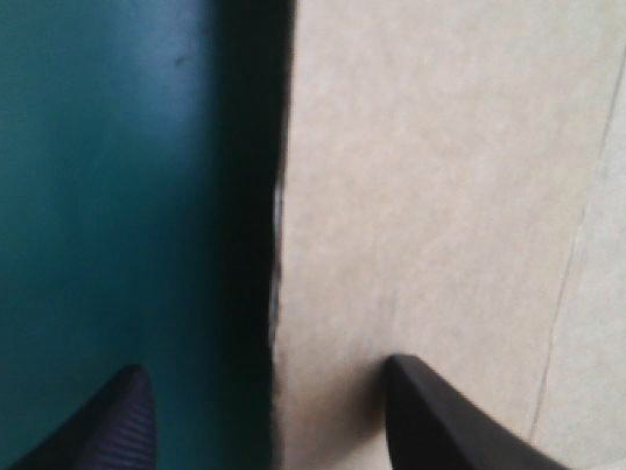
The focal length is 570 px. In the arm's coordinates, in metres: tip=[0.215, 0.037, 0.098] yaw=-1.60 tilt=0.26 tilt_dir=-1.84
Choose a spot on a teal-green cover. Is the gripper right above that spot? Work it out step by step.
Teal-green cover: pixel (37, 233)
Spot straight below the gripper: (272, 402)
Offset right in the image ≈ -0.043 m
Offset up in the image ≈ 0.032 m
Image right, in the arm's axes = (cos(yaw), sin(yaw)) = (cos(-1.60), sin(-1.60)) = (-0.029, -1.000)
Image up, in the arm's axes = (-sin(yaw), cos(yaw)) = (1.000, -0.029)
Move = offset right × image right + offset up × image up = -0.043 × (-0.029, -1.000) + 0.032 × (1.000, -0.029) = (0.033, 0.042) m
New position = tip + move = (0.215, 0.037) + (0.033, 0.042) = (0.248, 0.079) m
Distance to move = √(0.033² + 0.042²) = 0.053 m
Lined up (within 0.02 m)? 0.053 ≥ 0.02, so no
